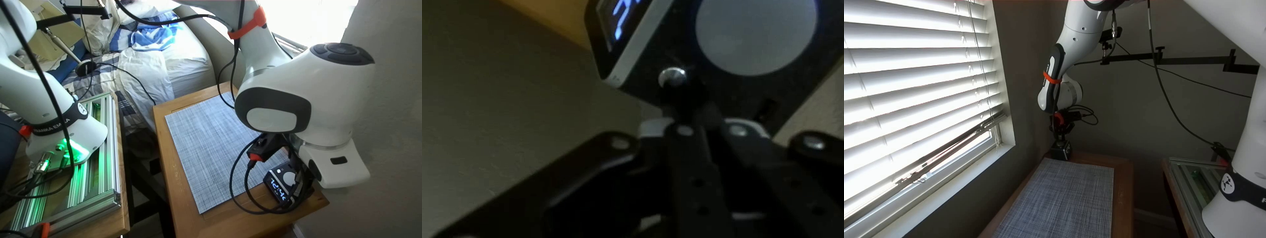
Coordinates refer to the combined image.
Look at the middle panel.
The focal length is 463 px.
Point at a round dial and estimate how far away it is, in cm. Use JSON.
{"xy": [756, 31], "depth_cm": 15.6}
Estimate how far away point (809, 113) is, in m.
0.354
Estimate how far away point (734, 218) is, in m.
0.096
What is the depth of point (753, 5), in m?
0.152
